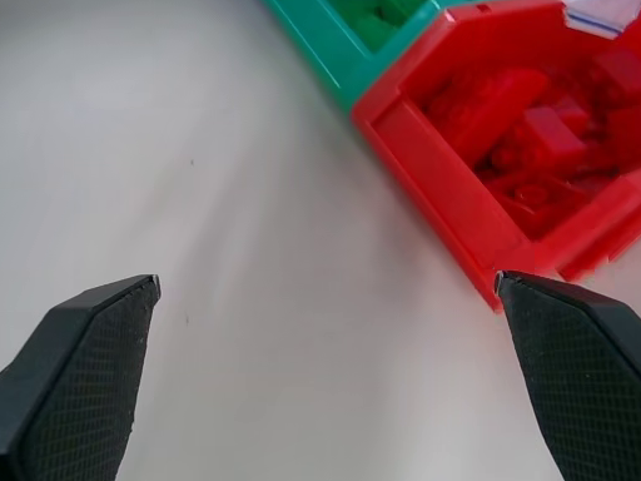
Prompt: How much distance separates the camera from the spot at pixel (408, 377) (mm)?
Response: approx. 203 millimeters

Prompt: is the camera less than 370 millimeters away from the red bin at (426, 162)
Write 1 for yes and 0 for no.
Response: 1

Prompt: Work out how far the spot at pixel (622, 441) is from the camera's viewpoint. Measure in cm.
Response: approx. 6.5 centimeters

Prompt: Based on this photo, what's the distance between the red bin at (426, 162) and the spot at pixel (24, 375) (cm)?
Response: approx. 19.7 centimeters

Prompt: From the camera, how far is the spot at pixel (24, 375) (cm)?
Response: approx. 6.0 centimeters

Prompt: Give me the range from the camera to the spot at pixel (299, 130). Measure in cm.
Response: approx. 28.3 centimeters

